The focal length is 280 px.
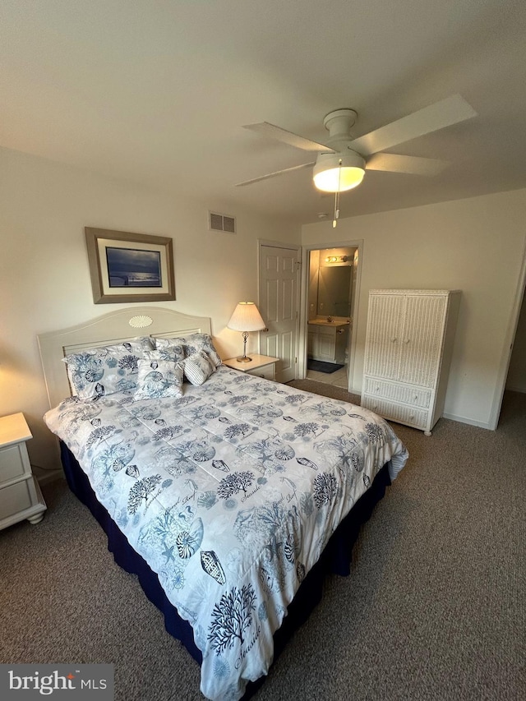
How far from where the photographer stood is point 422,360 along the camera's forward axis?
9.73 feet

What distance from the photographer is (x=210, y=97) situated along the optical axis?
141cm

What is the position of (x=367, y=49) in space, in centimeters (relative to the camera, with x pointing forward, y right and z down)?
(113, 42, -120)

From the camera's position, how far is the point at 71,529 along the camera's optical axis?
73.3 inches

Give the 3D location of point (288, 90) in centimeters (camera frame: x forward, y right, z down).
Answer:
(137, 12, -125)

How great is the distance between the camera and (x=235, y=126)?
1.65 meters

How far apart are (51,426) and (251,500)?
66.9 inches

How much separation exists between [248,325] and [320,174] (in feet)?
6.25

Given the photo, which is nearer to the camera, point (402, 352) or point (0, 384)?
point (0, 384)

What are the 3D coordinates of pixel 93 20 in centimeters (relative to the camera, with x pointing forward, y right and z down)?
(100, -60, -117)

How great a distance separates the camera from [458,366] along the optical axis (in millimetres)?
3277

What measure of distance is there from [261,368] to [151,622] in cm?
232

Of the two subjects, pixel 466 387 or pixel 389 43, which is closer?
pixel 389 43

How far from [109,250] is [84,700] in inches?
104

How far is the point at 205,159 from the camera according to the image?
2.06 meters

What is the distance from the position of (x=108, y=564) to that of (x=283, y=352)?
3.26 meters

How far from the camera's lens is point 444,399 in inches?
132

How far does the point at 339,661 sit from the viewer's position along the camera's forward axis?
1.21 meters

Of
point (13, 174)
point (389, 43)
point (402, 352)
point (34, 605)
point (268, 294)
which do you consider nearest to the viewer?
point (389, 43)

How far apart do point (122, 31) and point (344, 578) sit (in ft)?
8.78

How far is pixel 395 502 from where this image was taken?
209 centimetres

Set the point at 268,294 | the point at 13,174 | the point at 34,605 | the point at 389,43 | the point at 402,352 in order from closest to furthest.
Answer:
the point at 389,43 < the point at 34,605 < the point at 13,174 < the point at 402,352 < the point at 268,294

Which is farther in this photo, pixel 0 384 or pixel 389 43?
pixel 0 384
